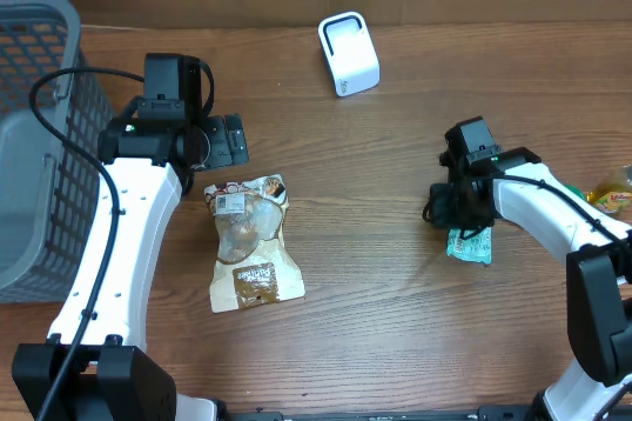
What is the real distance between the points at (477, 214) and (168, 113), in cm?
44.6
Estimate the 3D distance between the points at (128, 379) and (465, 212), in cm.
52.0
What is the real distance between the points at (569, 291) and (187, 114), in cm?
43.2
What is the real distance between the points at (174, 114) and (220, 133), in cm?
13.0
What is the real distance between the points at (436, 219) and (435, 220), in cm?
0.3
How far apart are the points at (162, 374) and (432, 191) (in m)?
0.49
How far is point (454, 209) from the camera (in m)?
0.80
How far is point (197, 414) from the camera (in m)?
0.63
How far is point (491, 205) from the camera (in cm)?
66.0
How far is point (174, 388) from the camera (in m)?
0.49
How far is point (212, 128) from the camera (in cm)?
69.7
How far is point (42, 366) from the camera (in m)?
0.40
